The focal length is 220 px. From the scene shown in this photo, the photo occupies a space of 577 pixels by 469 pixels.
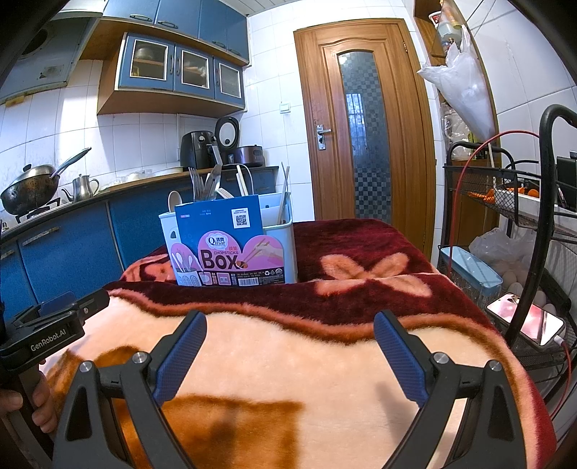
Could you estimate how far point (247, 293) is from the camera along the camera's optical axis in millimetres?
266

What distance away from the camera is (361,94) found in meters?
1.134

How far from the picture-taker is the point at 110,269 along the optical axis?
586 millimetres

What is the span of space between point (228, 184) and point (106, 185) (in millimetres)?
693

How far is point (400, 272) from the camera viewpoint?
295mm

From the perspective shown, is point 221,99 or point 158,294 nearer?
point 158,294

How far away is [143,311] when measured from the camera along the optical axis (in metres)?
0.236

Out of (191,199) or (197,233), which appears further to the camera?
(191,199)

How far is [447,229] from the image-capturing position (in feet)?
1.513

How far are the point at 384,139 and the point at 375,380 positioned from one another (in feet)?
4.757

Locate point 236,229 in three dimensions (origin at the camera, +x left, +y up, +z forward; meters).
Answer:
(0.063, 0.025, 0.260)

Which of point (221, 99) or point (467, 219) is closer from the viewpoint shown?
point (467, 219)

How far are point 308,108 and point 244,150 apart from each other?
544 mm

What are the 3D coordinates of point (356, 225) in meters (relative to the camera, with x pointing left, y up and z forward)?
(-0.157, 0.059, 0.501)

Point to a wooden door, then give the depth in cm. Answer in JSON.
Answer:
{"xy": [364, 126], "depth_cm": 121.7}

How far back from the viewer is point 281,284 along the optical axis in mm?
289

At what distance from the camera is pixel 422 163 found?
1150 millimetres

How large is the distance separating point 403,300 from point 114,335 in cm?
33.3
